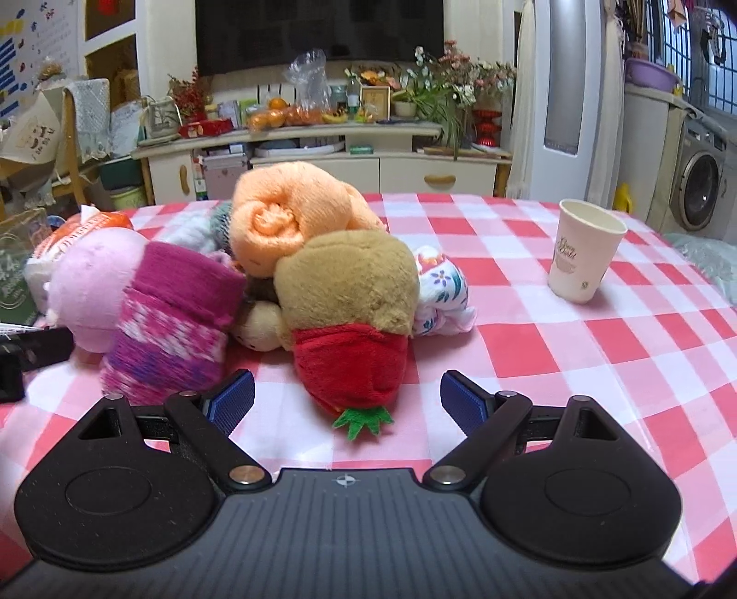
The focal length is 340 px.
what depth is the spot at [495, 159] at 123.9 cm
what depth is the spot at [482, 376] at 18.9 cm
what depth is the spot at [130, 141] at 130.1 cm
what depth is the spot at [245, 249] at 16.6 cm
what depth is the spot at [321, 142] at 126.8 cm
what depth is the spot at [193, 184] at 129.2 cm
